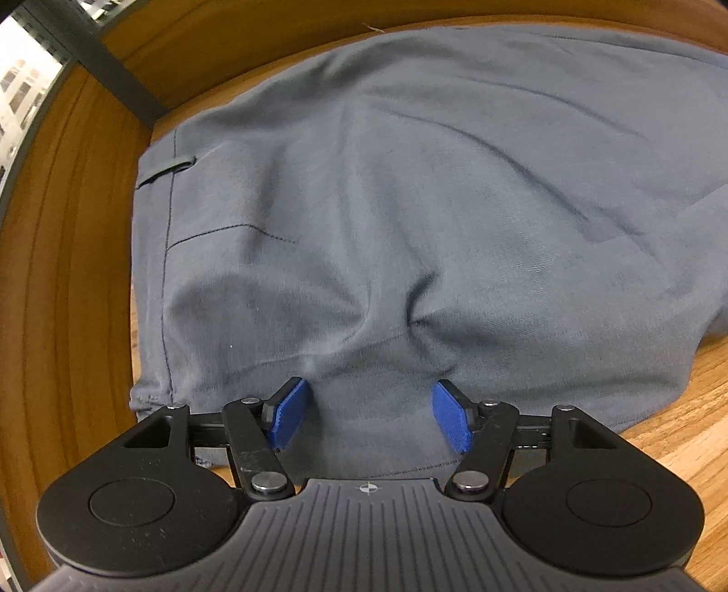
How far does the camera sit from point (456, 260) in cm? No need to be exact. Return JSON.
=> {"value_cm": 16}
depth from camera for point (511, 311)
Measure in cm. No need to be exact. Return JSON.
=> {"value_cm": 14}
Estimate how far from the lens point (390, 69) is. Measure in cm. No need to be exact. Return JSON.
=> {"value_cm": 20}
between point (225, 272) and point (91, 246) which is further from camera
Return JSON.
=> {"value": "point (91, 246)"}
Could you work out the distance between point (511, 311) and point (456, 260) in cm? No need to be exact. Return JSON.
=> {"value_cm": 4}
